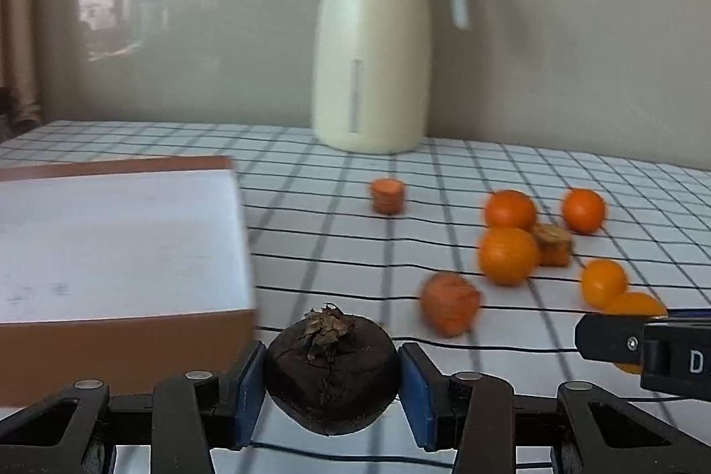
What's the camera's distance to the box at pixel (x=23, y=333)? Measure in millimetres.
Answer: I'd estimate 169 millimetres.
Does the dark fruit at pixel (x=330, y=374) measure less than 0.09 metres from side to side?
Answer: Yes
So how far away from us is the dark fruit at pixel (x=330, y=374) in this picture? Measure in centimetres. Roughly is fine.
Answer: It's 13 centimetres away.
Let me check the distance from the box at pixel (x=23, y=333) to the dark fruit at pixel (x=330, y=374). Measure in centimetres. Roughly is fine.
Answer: 13 centimetres
